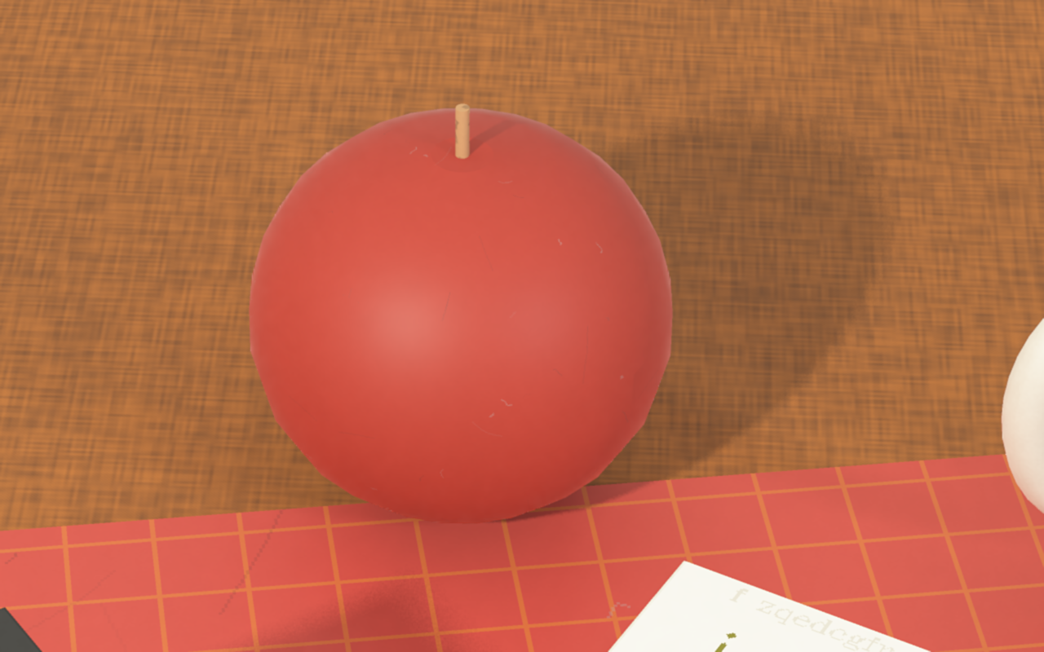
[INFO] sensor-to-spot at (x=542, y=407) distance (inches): 30
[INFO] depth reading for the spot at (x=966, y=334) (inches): 33
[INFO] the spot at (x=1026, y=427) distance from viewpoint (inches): 29
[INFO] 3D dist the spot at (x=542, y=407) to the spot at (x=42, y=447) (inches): 4
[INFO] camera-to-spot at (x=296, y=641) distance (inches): 30
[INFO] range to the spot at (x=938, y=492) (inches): 32
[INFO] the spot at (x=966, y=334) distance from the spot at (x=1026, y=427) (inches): 4
